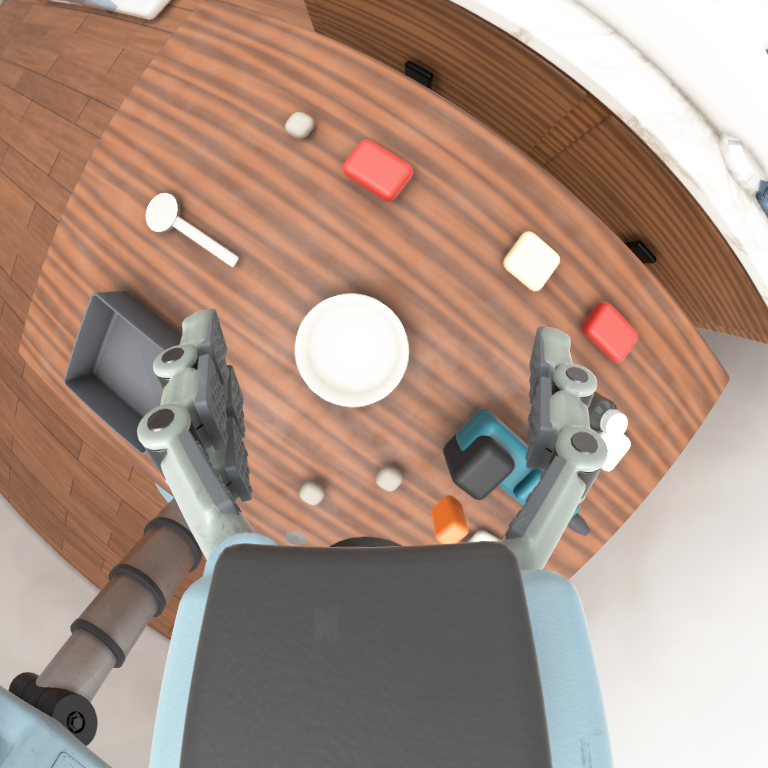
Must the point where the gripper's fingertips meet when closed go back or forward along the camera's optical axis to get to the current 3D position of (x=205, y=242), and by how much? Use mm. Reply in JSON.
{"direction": "forward", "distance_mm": 224}

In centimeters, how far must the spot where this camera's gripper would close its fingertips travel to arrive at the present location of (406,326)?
25.6

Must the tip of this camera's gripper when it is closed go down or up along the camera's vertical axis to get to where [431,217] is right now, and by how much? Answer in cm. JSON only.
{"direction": "up", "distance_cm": 15.6}

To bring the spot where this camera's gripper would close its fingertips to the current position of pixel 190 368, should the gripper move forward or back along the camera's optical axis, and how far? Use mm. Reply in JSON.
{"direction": "back", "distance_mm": 43}

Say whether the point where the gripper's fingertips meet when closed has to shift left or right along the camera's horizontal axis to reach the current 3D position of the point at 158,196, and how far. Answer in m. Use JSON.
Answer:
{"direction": "left", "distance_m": 0.255}

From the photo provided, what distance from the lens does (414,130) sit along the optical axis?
1.128ft

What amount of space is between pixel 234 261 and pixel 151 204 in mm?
134

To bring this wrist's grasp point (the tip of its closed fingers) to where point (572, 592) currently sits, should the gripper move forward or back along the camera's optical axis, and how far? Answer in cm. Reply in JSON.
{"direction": "back", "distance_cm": 9.6}

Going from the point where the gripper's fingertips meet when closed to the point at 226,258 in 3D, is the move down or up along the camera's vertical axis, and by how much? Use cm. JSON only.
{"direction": "up", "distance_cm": 12.0}

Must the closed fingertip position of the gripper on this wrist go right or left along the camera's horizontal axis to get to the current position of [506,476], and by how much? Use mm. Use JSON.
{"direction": "right", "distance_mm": 118}

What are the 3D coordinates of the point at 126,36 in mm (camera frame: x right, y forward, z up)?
(-1110, 915, 1498)

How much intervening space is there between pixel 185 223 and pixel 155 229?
4.0 centimetres

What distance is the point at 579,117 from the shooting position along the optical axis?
1.399ft

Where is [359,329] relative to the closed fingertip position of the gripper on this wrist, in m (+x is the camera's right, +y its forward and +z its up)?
(-0.024, 0.246, 0.042)

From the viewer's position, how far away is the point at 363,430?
42.6cm

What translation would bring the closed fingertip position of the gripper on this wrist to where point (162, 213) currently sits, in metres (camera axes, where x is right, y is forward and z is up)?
(-0.246, 0.211, 0.178)

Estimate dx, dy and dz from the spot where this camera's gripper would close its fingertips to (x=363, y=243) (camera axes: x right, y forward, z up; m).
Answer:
(-0.019, 0.231, 0.130)

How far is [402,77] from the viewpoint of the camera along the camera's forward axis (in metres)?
0.328

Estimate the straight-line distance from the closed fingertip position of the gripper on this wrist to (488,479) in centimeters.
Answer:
25.0
